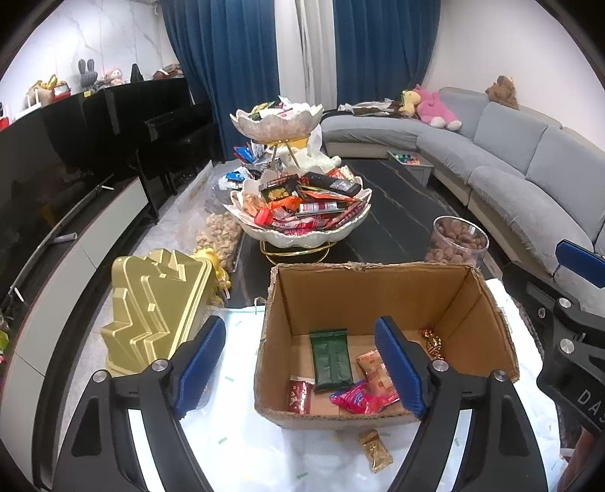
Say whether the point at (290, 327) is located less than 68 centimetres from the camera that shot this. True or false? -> true
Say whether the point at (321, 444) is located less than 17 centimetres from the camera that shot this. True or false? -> false
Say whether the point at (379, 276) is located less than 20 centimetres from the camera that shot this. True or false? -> false
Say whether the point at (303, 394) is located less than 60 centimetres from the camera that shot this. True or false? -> true
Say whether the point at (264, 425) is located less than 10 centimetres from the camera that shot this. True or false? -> false
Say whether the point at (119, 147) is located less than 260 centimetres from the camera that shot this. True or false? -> true
